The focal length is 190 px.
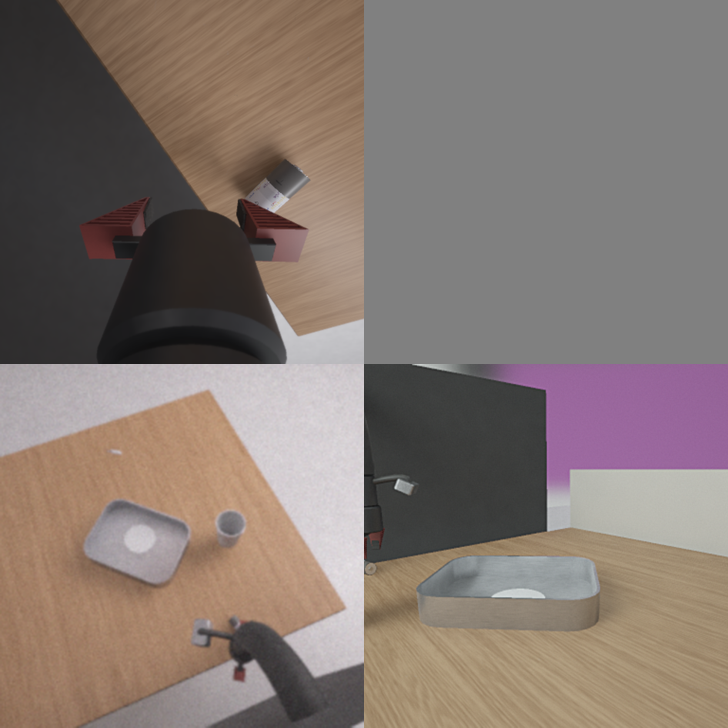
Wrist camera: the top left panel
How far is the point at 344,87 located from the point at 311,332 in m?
0.339

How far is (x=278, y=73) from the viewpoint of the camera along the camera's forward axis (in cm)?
12.8

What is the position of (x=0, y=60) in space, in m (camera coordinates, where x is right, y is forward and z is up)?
(-0.212, 0.243, 0.144)

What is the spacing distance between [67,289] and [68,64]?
1.257ft

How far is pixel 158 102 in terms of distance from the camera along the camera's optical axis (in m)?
0.145

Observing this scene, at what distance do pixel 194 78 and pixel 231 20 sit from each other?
40 millimetres

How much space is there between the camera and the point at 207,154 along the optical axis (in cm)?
16.0

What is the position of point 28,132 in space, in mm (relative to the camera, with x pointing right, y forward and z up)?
(-168, 226, 55)

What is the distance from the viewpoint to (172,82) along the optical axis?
0.138 m

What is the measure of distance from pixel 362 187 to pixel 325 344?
2.041m

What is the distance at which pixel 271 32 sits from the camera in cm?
11.9

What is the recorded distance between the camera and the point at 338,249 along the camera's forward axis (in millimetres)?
195

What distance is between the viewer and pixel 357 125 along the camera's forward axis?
137 millimetres

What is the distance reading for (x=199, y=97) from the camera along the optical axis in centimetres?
14.1

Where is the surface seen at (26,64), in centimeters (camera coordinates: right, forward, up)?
(-20.8, 27.6, 16.1)

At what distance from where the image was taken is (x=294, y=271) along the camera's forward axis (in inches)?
8.47
